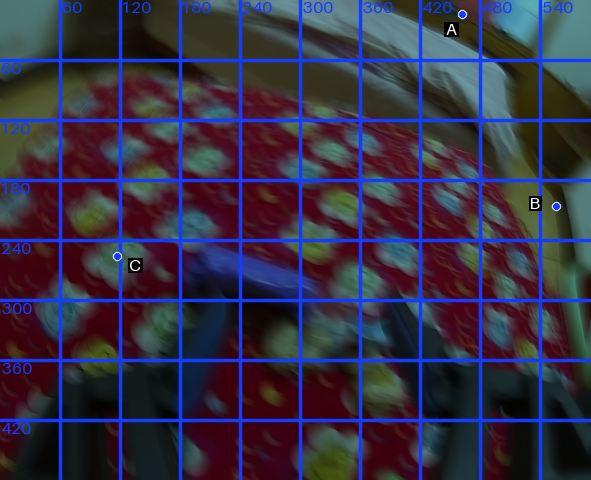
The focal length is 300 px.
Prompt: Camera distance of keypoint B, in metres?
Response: 1.685

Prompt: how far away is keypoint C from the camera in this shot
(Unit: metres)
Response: 0.167

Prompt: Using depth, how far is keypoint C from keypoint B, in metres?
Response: 2.647

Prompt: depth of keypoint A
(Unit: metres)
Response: 2.003

